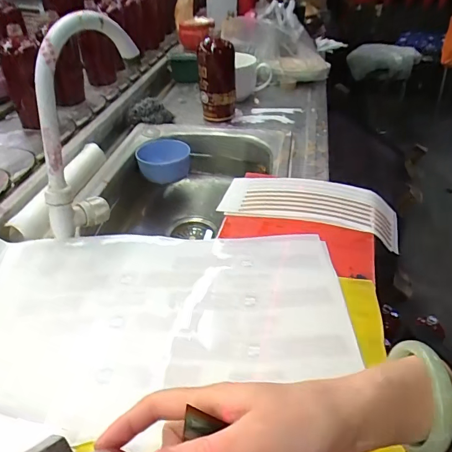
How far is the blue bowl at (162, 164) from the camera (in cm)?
85.0
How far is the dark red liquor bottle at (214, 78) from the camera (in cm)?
88.3
